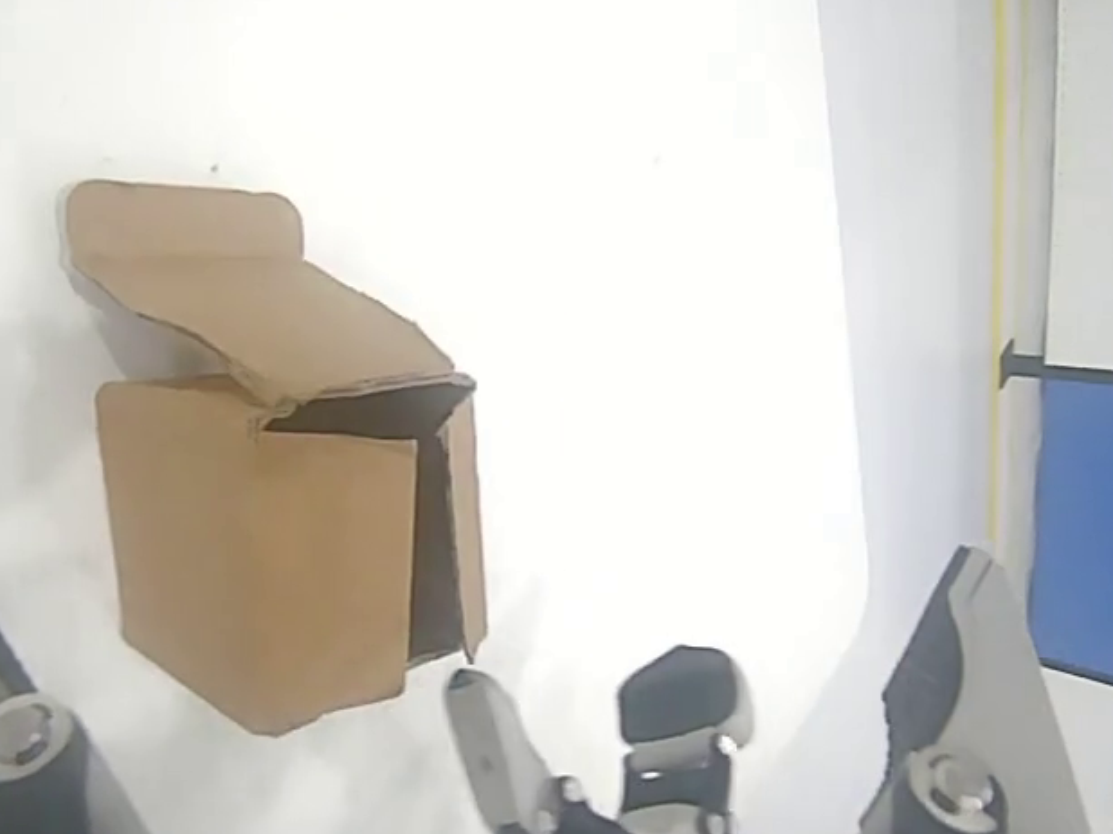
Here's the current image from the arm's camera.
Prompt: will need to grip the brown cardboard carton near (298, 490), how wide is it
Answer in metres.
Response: Looks like 0.105 m.

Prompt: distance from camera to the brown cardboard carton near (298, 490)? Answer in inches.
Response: The camera is 8.3 in from the brown cardboard carton near (298, 490).

